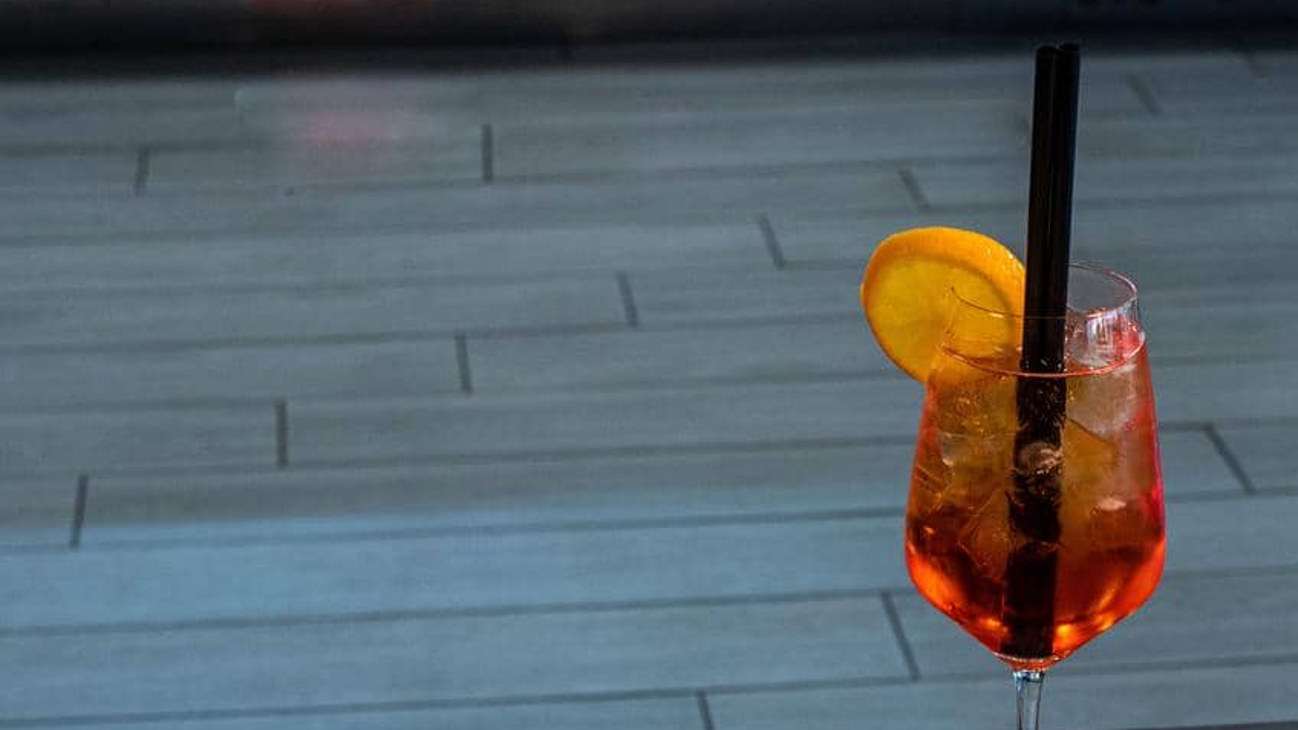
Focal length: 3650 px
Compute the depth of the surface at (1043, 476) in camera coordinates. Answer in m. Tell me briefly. 1.134 m, roughly.
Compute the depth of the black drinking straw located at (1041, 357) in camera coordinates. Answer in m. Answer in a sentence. That's 1.111 m.
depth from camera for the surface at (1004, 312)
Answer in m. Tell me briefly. 1.124 m or so.
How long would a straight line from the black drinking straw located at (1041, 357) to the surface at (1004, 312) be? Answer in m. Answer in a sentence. I get 0.023 m.
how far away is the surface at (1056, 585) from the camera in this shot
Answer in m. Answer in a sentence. It's 1.159 m away.
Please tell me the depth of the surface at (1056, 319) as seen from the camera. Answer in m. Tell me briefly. Approximately 1.104 m.
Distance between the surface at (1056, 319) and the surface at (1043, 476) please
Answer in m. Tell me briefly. Best guess: 0.054 m.
